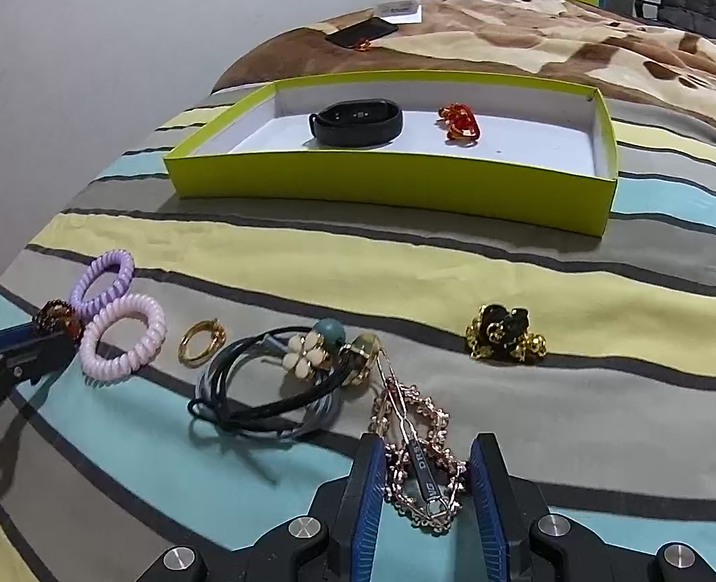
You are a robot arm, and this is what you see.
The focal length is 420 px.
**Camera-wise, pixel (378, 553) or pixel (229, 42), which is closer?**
Pixel (378, 553).

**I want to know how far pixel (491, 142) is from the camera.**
Approximately 25.3 cm.

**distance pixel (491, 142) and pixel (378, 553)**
Approximately 24.4 cm.

